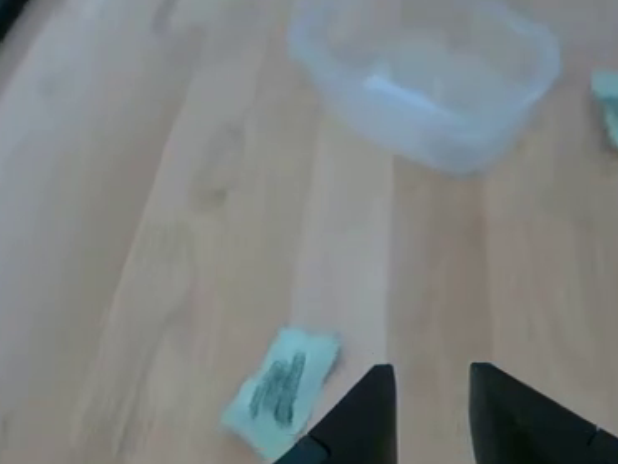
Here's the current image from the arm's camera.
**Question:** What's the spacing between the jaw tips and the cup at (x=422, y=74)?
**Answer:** It's 27.0cm.

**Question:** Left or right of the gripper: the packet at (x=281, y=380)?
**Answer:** Looks like left.

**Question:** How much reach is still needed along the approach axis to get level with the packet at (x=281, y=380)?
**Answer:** Approx. 11.1cm.

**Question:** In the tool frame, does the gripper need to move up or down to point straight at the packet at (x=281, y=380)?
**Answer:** Shift down.

